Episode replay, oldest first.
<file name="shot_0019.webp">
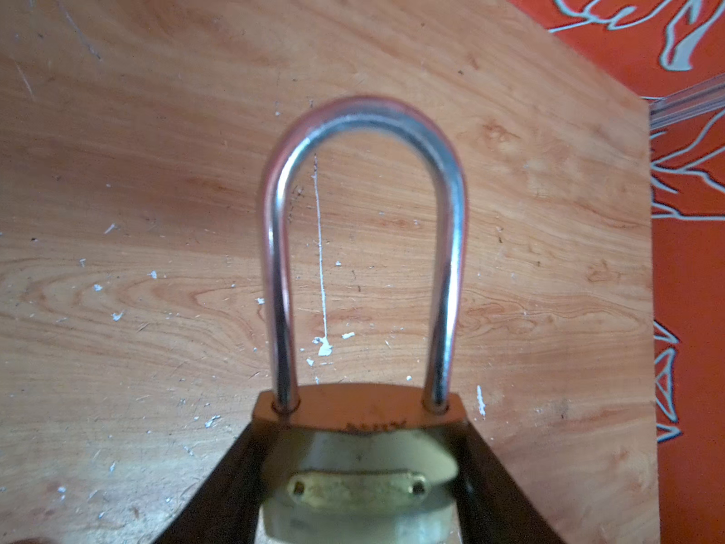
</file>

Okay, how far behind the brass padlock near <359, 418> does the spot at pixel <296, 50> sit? 0.142 m farther.
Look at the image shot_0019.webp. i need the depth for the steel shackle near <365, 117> Roughly 0.066 m from the viewpoint.
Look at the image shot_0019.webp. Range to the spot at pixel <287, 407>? Somewhere near 0.083 m.
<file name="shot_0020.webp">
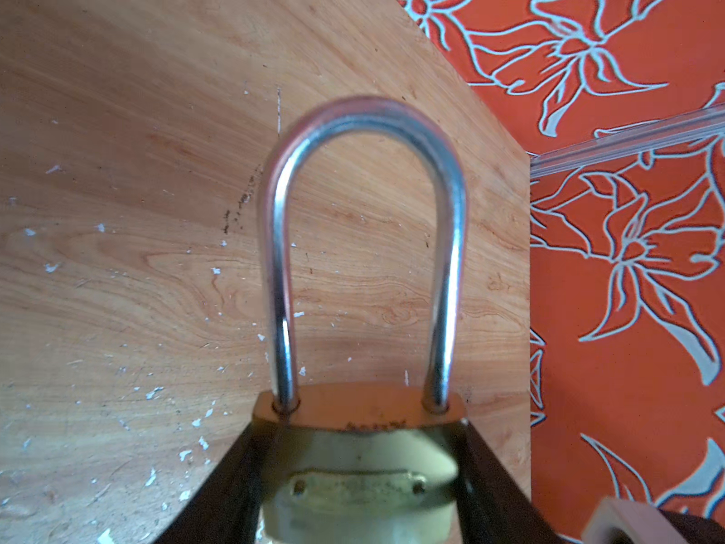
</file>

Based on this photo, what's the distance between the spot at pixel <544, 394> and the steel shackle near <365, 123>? About 0.737 m apart.
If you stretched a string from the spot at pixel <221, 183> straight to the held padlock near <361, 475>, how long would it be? I get 0.194 m.
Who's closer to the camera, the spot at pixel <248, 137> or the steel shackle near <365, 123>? Going with the steel shackle near <365, 123>.
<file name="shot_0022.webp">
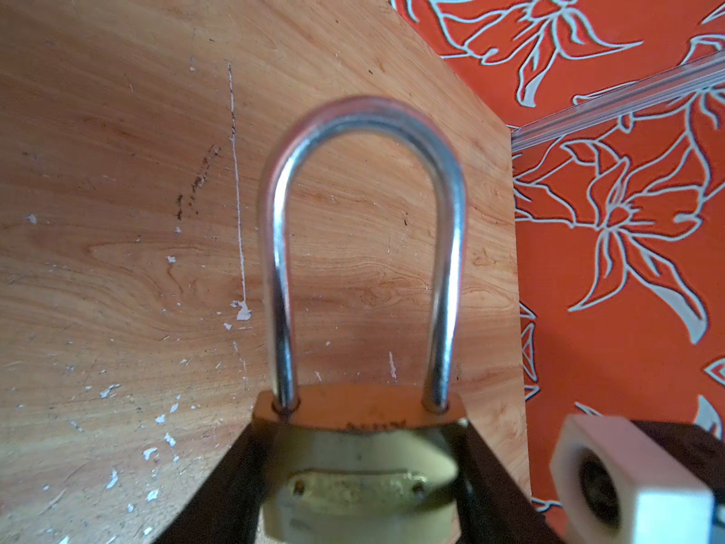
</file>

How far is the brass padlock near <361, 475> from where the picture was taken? Around 0.078 m.
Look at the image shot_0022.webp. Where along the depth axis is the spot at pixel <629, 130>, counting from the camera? 0.569 m, roughly.
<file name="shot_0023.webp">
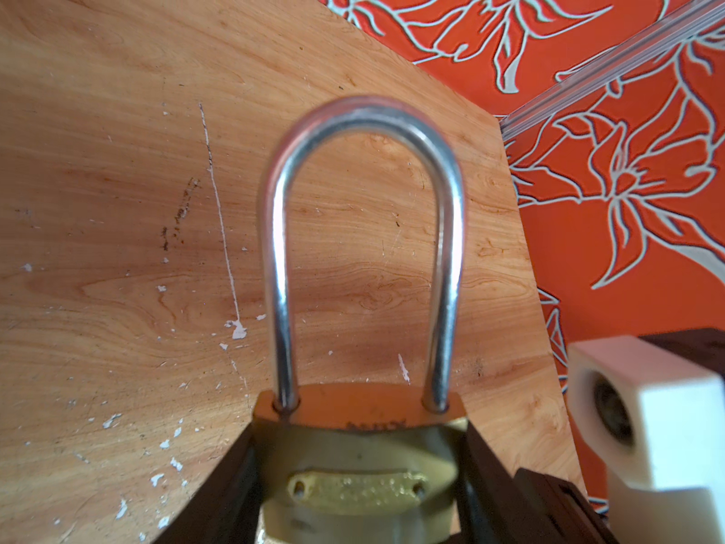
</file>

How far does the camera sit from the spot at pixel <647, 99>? Depth: 0.524 m.
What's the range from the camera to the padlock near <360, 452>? Close to 0.078 m.
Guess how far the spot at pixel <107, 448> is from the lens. Roughly 0.171 m from the viewpoint.
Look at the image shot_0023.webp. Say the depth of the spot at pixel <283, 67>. 0.306 m or so.
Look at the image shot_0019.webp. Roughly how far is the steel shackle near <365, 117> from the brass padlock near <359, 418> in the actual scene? Around 0.070 m, point to point.
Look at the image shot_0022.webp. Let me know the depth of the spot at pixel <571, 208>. Looks like 0.625 m.
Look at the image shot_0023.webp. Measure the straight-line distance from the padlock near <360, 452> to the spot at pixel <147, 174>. Estimated: 0.228 m.
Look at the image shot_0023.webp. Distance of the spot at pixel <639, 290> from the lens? The camera is 0.531 m from the spot at pixel <639, 290>.
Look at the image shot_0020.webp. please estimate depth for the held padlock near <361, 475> Roughly 0.080 m.
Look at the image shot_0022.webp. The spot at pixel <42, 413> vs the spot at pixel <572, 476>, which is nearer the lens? The spot at pixel <572, 476>.
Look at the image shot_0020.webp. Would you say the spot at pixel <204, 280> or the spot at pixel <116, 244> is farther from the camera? Looks like the spot at pixel <204, 280>.
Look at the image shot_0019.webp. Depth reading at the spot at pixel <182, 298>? It's about 0.187 m away.
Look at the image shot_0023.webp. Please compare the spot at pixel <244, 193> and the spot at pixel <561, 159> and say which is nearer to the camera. The spot at pixel <244, 193> is nearer.
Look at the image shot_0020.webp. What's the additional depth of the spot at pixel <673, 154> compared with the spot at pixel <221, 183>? Around 0.349 m, I think.
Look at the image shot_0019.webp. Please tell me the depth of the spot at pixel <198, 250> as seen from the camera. Close to 0.192 m.
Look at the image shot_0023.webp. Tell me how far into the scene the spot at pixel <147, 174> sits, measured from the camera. It's 0.210 m away.
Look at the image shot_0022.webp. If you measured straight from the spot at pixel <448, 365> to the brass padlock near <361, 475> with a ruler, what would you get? About 0.034 m apart.
